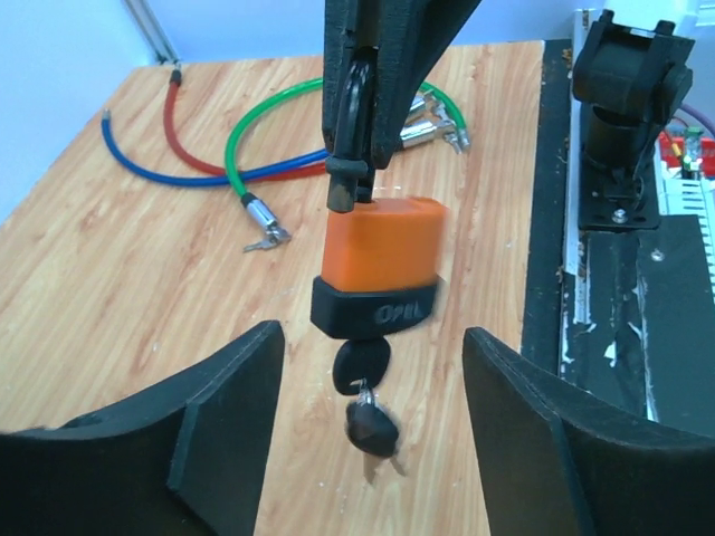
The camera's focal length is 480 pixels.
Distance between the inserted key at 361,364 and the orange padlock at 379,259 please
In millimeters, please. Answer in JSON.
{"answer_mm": 38}
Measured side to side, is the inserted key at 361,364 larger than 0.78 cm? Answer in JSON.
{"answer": true}
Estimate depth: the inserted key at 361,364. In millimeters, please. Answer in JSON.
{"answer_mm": 160}
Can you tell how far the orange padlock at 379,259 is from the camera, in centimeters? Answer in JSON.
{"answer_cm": 14.5}
